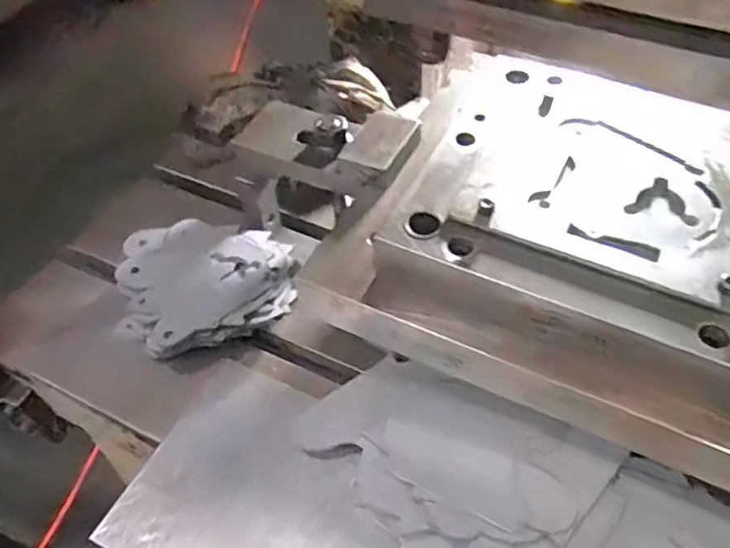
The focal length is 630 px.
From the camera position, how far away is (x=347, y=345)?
2.247ft

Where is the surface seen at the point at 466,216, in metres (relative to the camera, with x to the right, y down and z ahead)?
(0.080, -0.045, 0.498)

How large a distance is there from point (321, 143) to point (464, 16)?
42.1 centimetres

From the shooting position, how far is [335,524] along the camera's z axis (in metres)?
0.546

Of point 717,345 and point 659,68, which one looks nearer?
point 717,345

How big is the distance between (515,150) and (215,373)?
0.367 meters

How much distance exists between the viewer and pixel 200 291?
2.147 feet

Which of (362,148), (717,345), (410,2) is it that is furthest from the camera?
(410,2)

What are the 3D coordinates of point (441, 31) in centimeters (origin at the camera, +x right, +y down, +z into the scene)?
(11.2, -35.8, 93.6)

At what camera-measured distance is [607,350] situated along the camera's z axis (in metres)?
0.485

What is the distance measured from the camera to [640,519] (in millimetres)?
499

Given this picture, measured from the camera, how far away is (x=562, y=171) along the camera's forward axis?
1.733 ft

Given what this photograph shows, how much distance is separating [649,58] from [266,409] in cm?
83.1

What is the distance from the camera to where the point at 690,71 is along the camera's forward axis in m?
0.939

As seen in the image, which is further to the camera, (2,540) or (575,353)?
(2,540)

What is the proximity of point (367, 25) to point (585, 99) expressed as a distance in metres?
0.426

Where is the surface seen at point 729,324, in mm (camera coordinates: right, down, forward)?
(247, 34, 424)

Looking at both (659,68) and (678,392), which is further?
(659,68)

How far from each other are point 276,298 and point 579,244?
318 mm

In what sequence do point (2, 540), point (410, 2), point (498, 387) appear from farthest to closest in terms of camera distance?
point (2, 540) → point (410, 2) → point (498, 387)

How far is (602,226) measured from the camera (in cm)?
48.6

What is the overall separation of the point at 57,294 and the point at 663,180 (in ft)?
2.105

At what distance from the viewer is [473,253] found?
481 mm
